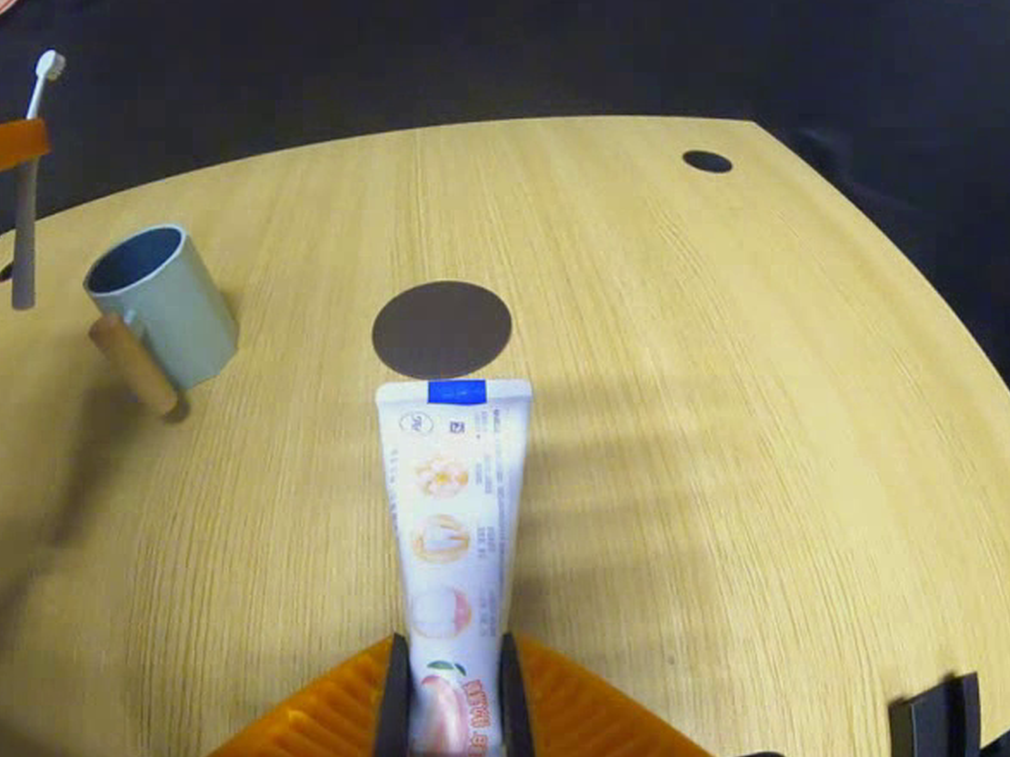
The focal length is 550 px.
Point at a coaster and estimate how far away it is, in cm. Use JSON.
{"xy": [441, 329], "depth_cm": 35.8}
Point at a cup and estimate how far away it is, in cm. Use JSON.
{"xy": [162, 303], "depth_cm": 30.3}
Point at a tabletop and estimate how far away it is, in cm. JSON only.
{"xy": [804, 458], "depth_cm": 26.2}
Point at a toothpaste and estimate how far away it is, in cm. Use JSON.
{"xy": [449, 527], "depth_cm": 12.1}
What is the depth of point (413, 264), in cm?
41.3
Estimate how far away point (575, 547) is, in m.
0.251
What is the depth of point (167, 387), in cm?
30.5
